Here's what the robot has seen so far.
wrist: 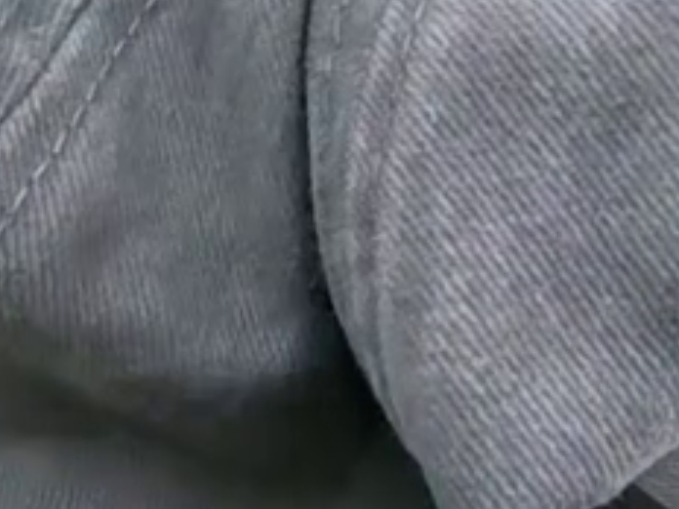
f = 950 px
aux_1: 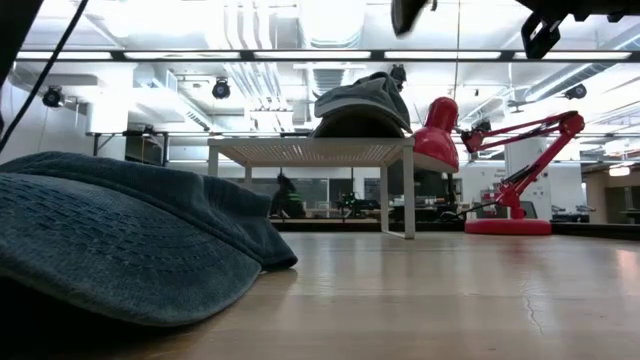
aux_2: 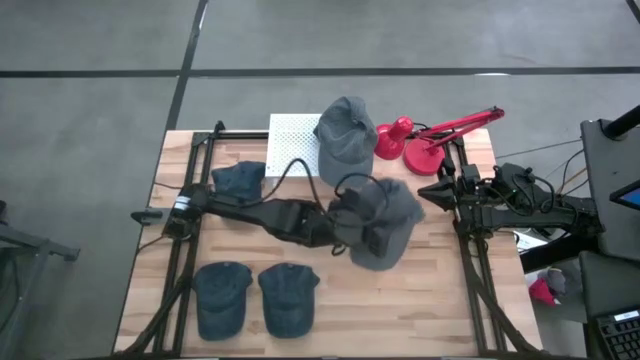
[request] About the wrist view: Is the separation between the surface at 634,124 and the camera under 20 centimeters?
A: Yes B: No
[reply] A
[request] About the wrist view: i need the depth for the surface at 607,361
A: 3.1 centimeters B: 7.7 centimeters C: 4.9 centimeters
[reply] B
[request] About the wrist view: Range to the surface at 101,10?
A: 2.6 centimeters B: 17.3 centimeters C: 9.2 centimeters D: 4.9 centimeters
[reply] C
